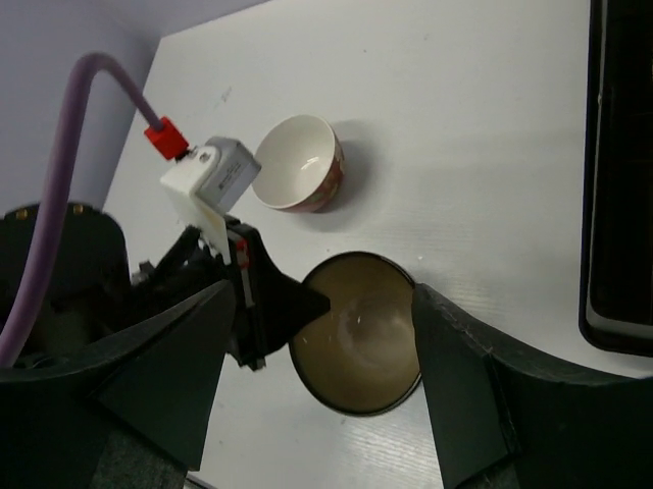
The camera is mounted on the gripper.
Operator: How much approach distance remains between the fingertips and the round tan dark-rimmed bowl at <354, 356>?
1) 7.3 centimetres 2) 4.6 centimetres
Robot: 1) 7.3 centimetres
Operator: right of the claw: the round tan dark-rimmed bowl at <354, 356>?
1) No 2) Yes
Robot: 2) Yes
